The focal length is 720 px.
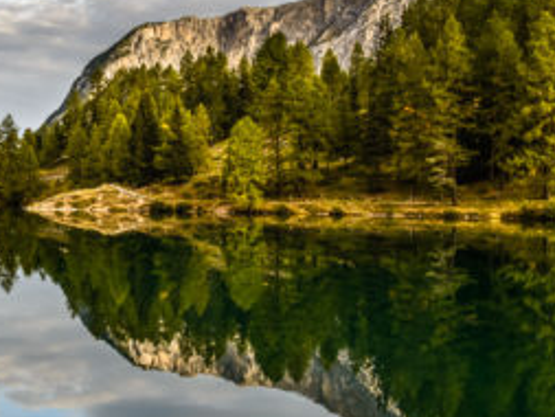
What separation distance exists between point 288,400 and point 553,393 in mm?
5570

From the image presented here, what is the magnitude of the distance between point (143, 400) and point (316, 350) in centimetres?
616

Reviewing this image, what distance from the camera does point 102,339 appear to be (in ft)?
70.8

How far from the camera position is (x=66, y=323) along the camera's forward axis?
78.8 ft

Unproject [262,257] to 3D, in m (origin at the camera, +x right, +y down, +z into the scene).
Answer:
(-1.06, 2.87, 41.98)

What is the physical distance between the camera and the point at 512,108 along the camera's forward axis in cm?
7151

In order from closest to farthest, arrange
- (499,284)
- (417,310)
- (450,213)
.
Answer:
(417,310) → (499,284) → (450,213)

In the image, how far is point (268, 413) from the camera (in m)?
15.1

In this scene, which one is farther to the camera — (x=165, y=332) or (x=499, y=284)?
(x=499, y=284)

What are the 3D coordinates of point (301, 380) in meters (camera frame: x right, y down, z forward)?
(0.49, 4.14, 17.58)

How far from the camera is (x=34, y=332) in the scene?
22372mm

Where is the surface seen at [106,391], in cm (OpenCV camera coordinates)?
(-398, 425, 1619)

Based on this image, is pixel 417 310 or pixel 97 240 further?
pixel 97 240

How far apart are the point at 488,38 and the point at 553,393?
2562 inches

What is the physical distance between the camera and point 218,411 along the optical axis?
49.6ft

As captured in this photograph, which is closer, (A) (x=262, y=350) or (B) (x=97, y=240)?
(A) (x=262, y=350)

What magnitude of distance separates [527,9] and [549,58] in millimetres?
15458

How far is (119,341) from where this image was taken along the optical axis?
2111 centimetres

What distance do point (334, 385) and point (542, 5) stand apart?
71.3m

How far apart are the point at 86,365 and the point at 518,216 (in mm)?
54081

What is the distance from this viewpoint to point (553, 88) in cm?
6833

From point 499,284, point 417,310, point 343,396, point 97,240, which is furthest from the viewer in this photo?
point 97,240

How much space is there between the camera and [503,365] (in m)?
18.8
